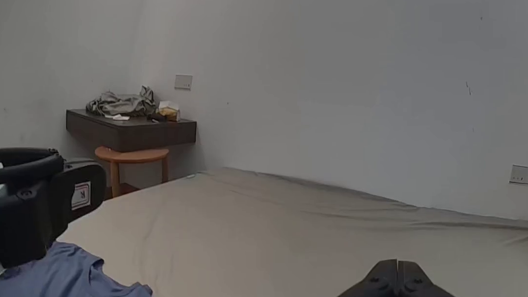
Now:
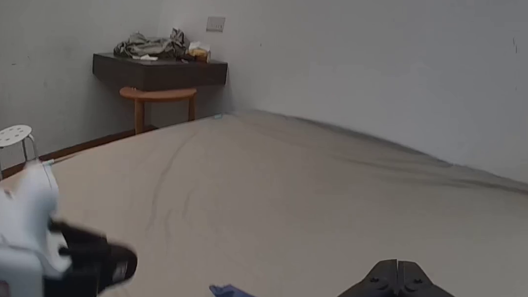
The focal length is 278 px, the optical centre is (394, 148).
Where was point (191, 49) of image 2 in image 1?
[161, 108]
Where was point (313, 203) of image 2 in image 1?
[289, 259]
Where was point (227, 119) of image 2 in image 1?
[200, 178]
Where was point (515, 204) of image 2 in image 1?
[482, 239]
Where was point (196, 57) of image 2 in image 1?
[166, 117]
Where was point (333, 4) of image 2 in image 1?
[294, 62]
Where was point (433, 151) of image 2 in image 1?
[400, 196]
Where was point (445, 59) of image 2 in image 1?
[403, 109]
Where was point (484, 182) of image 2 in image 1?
[451, 222]
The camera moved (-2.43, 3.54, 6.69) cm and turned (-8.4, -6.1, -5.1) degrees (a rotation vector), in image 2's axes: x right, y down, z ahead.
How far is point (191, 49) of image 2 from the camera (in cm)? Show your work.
Same point in image 1: (161, 108)
Lens distortion: too large to triangulate
Depth by eye ≈ 132.0 cm
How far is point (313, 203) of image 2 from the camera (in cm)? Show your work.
Same point in image 1: (289, 259)
Lens distortion: too large to triangulate
Depth by eye ≈ 73.2 cm
